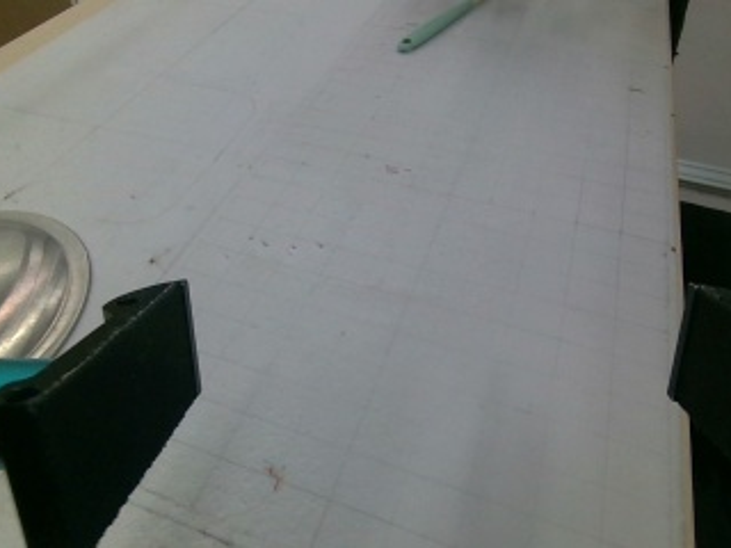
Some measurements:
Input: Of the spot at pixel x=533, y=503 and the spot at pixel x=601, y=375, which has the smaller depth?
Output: The spot at pixel x=533, y=503.
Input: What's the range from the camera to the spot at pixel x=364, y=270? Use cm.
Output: Approx. 25.5 centimeters.
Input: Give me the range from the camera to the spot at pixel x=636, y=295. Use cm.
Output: Approx. 23.7 centimeters.
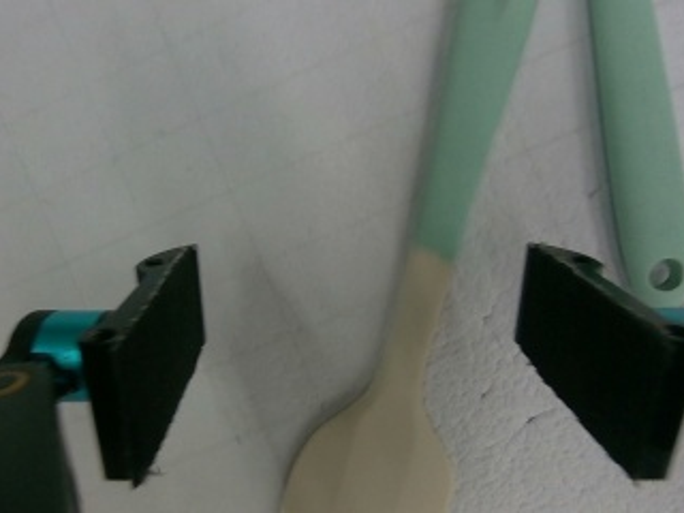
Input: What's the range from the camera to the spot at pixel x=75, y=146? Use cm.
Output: Approx. 11.4 centimeters.
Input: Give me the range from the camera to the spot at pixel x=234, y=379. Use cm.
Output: Approx. 12.0 centimeters.
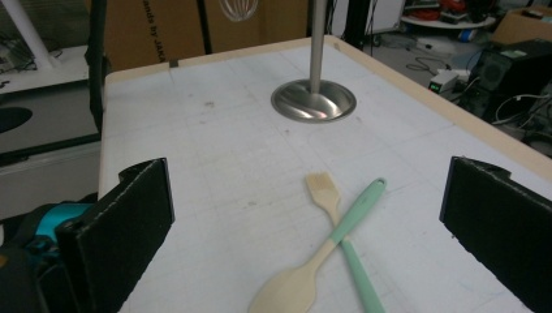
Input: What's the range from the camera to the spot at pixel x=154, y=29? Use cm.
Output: Approx. 181.1 centimeters.
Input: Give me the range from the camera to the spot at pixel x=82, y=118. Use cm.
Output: Approx. 160.5 centimeters.
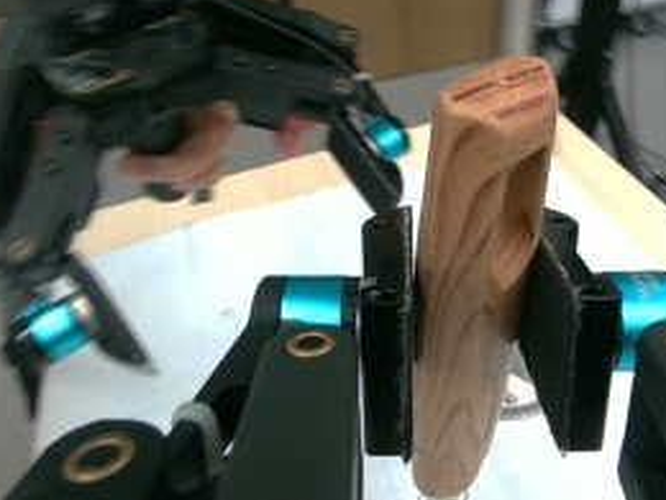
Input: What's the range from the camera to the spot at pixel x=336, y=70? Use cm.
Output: Approx. 19.8 centimeters.
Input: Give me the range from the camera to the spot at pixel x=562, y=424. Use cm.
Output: Approx. 7.9 centimeters.
